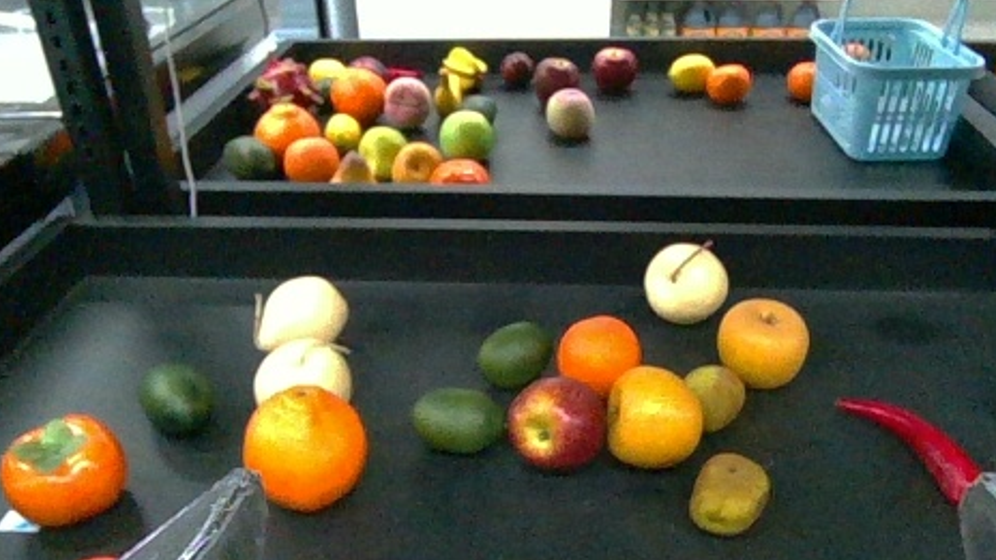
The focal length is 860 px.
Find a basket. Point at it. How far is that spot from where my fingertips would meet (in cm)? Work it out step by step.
Where the fingertips would meet: pixel (604, 505), depth: about 10.0 cm
Basket: pixel (891, 104), depth: about 142.2 cm
Ahead = object depth - fingertip depth = 142.2 - 10.0 = 132.2 cm
Right of the fingertips: about 58.5 cm
Down from the fingertips: about -37.3 cm
Distance = sqrt(ahead^2 + right^2 + down^2) = sqrt(132.2^2 + 58.5^2 + (-37.3)^2) = 149.3 cm
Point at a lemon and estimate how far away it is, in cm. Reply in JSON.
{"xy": [692, 71], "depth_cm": 183.6}
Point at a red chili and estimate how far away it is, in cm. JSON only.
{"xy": [945, 458], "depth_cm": 73.3}
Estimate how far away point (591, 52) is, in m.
1.974
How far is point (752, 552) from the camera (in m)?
0.665
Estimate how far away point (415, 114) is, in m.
1.586
